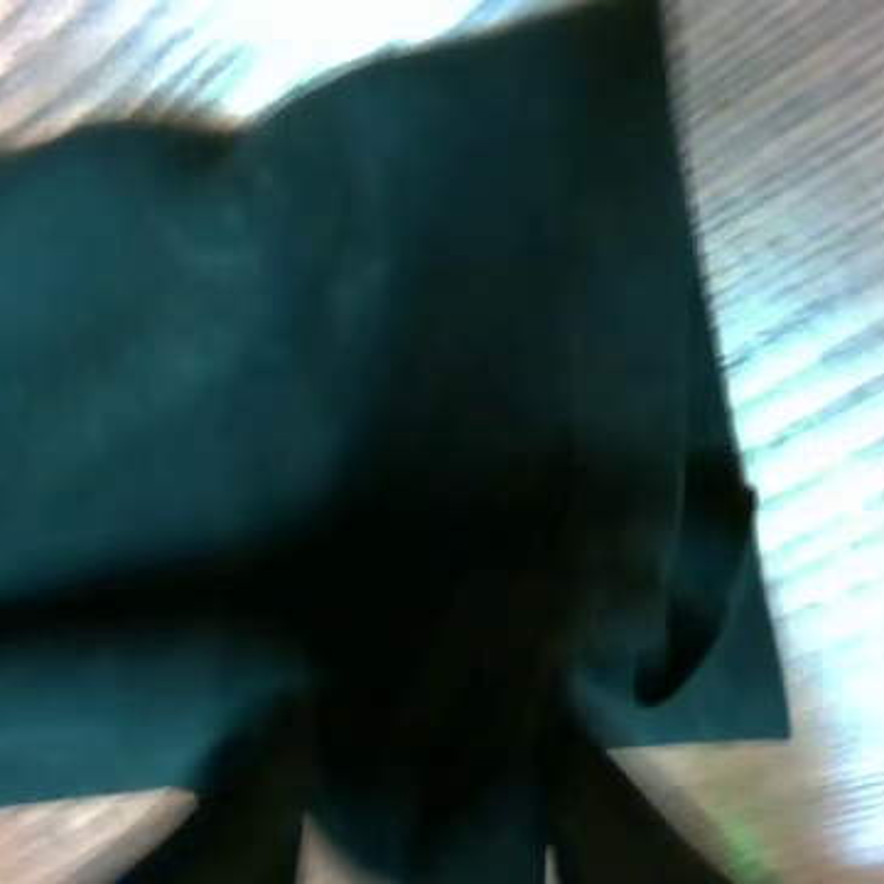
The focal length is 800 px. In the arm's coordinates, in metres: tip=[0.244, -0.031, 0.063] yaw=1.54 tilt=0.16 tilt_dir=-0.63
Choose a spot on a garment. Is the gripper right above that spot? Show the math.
Garment: pixel (192, 462)
Spot straight below the gripper: (457, 429)
Gap right in the image ≈ -0.055 m
Gap up in the image ≈ -0.012 m
Image right, in the arm's axes = (cos(yaw), sin(yaw)) = (cos(1.54), sin(1.54)) = (0.031, 1.000)
Image up, in the arm's axes = (-sin(yaw), cos(yaw)) = (-1.000, 0.031)
Move = gap right * image right + gap up * image up = -0.055 * (0.031, 1.000) + (-0.012) * (-1.000, 0.031) = (0.010, -0.055) m
Goal = tip + move = (0.244, -0.031) + (0.010, -0.055) = (0.254, -0.086) m
Length of the move = sqrt(0.010^2 + (-0.055)^2) = 0.056 m
Lined up (within 0.02 m)? 0.056 >= 0.02, so no
